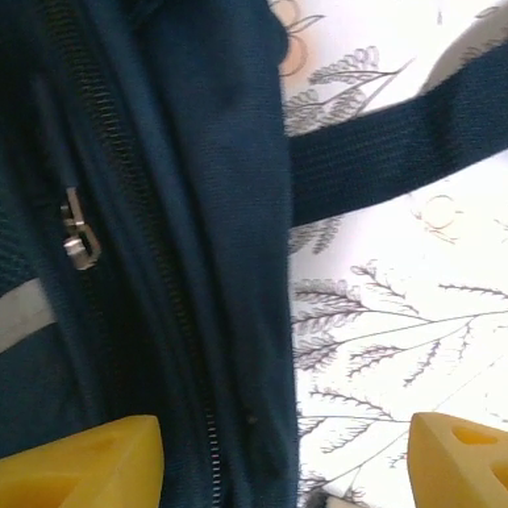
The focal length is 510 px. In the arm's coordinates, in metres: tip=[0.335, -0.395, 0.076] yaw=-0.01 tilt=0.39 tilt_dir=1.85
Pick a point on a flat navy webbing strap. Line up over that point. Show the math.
Flat navy webbing strap: at (482, 98)
Going straight down, the gripper lands at: (301, 371)
Offset right in the picture ≈ 0.047 m
Offset up in the picture ≈ 0.070 m
Picture right, in the arm's axes = (cos(yaw), sin(yaw)) = (cos(-0.01), sin(-0.01)) = (1.000, -0.010)
Picture up, in the arm's axes = (-sin(yaw), cos(yaw)) = (0.010, 1.000)
Move = offset right × picture right + offset up × picture up = 0.047 × (1.000, -0.010) + 0.070 × (0.010, 1.000) = (0.048, 0.070) m
New position = tip + move = (0.335, -0.395) + (0.048, 0.070) = (0.383, -0.325) m
Distance to move = √(0.048² + 0.070²) = 0.085 m
Lined up to begin with (within 0.02 m)? 0.085 ≥ 0.02, so no
